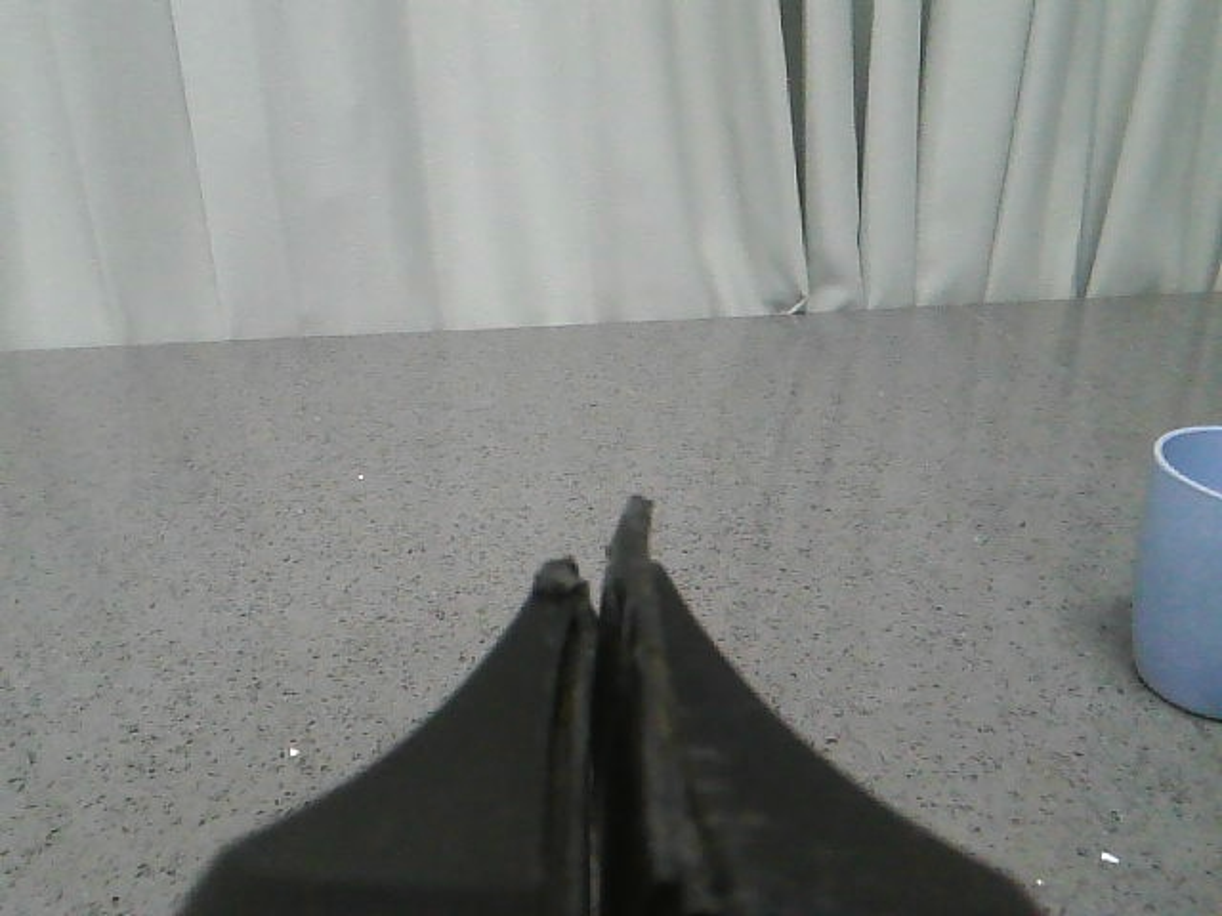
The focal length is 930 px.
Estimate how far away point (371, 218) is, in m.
0.80
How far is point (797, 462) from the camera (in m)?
0.61
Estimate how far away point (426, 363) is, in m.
0.78
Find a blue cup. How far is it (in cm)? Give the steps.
Pixel: (1177, 602)
Endpoints: (1177, 430), (1177, 705)
Apparent size = 705 - 430 = 275 px
True size ~ 11.5 cm
Distance = focal length * true size / apparent size = 930 * 11.5 / 275 = 38.9 cm
